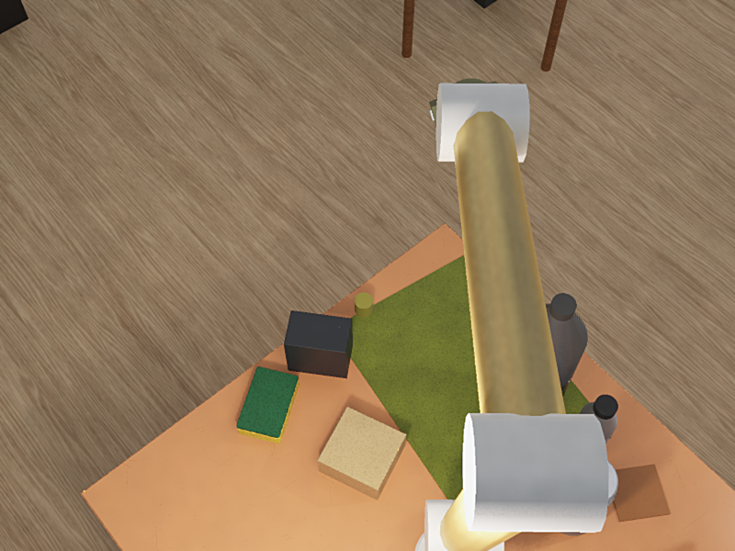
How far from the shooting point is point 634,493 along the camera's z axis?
1.311 meters

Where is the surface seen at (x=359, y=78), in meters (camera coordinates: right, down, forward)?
(-0.021, -0.531, 2.518)

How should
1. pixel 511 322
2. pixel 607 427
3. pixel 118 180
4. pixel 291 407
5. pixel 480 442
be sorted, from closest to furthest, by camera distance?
pixel 480 442 → pixel 511 322 → pixel 607 427 → pixel 291 407 → pixel 118 180

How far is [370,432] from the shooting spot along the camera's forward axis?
131.0 centimetres

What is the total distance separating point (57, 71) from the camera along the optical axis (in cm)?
253.0

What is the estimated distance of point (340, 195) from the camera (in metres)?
2.323

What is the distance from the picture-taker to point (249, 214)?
2293 millimetres

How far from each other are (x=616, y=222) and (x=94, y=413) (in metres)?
1.300

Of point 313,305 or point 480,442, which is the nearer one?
point 480,442

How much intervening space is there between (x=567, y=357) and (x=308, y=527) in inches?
17.04

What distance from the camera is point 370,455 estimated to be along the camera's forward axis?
1.292m

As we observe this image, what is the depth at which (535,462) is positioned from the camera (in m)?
0.617

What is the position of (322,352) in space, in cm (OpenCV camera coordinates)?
(-6.5, 10.9, 133.3)

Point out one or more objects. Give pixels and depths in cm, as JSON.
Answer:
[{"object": "box", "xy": [361, 453], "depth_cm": 129.4}, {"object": "tile", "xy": [639, 494], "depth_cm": 131.0}]

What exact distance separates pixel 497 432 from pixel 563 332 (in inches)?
20.65

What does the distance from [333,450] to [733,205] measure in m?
1.452

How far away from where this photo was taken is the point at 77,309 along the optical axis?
2.157 m

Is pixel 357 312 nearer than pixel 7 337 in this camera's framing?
Yes
